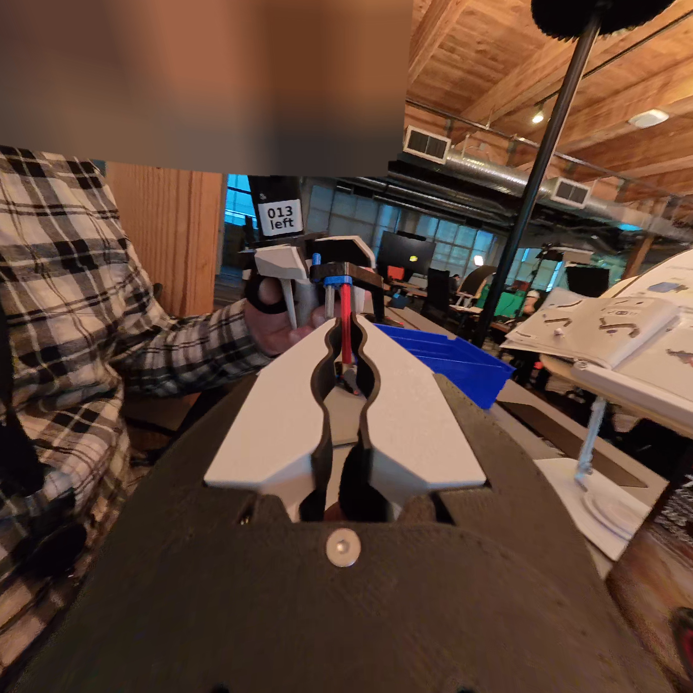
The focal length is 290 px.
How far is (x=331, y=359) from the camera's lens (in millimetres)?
104

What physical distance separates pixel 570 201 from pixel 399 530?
660.7 centimetres

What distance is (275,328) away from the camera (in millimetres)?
289

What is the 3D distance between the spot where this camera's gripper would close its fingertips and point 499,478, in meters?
0.10

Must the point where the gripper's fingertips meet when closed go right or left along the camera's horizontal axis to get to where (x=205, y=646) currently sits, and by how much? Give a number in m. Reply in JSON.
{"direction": "left", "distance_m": 0.020}

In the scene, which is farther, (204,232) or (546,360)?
(204,232)

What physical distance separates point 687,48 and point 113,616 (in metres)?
5.10

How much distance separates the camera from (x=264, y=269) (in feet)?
0.64

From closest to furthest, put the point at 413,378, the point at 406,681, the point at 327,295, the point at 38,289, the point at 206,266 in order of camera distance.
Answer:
the point at 406,681, the point at 413,378, the point at 327,295, the point at 38,289, the point at 206,266

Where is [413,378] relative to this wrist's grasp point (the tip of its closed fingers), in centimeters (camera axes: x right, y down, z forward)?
(2.1, 2.5, -5.9)

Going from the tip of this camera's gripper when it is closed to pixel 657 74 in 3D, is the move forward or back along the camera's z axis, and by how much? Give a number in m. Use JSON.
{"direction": "forward", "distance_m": 2.934}

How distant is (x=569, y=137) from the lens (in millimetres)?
4007

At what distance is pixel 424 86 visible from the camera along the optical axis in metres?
4.13

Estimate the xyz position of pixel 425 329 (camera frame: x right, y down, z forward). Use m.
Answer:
(0.320, -0.069, 1.175)

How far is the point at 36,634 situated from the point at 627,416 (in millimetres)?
2970

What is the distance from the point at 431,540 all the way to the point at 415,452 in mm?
21

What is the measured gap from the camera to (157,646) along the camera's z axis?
3.9cm

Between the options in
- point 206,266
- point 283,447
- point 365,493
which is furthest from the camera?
point 206,266

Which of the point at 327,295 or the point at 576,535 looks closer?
the point at 576,535

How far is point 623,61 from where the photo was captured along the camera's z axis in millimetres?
3053

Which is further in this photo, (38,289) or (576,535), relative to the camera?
(38,289)

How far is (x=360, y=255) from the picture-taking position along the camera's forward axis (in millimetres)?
175

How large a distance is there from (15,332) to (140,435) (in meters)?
0.35

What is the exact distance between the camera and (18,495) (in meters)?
0.17

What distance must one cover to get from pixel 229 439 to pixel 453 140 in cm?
614.8

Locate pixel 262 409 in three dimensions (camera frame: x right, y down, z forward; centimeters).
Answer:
(-2.3, 1.8, 8.1)

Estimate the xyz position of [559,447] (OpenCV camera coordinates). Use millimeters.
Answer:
(389, 185, 531)
